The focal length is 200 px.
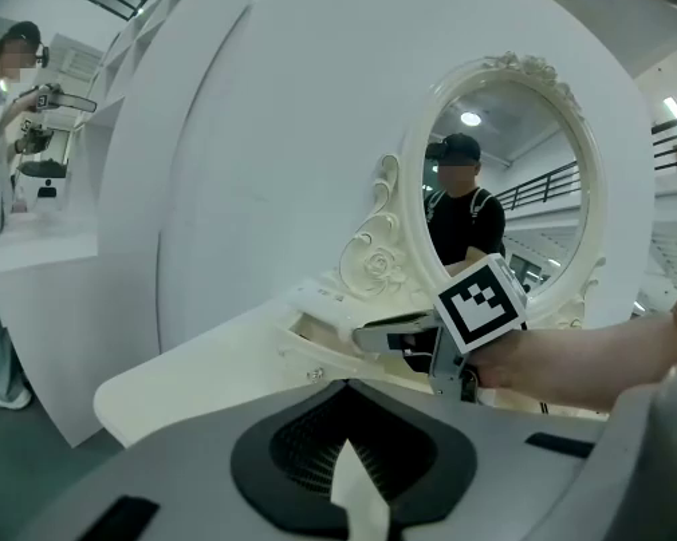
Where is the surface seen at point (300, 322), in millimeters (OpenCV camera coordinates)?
(-66, 90, 344)

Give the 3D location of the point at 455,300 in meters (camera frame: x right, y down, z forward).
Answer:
(0.103, 0.026, 0.163)

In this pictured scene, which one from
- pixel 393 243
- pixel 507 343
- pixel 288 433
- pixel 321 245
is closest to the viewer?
pixel 288 433

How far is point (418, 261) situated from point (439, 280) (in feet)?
0.19

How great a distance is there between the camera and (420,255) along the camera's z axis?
1.320 ft

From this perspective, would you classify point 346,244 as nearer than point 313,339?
No

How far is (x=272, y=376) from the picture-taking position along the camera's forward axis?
0.890 ft

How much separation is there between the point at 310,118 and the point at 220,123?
0.32 metres

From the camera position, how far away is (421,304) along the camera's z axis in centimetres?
42.2

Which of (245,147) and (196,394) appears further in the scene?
(245,147)

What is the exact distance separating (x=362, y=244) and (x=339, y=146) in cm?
24.4

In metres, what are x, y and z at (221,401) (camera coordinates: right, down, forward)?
(-0.146, 0.160, 0.201)

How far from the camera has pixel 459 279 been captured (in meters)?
0.16

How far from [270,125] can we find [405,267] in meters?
0.52

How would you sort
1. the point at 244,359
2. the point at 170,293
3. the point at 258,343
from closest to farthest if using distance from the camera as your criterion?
the point at 244,359
the point at 258,343
the point at 170,293

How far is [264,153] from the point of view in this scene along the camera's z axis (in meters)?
0.50

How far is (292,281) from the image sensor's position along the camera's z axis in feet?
1.69

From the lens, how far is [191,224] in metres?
0.58

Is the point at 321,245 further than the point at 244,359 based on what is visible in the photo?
Yes

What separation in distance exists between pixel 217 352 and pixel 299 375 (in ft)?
0.46

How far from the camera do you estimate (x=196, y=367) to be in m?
0.24

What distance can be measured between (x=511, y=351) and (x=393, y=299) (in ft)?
0.95

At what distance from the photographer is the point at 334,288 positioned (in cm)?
45.4
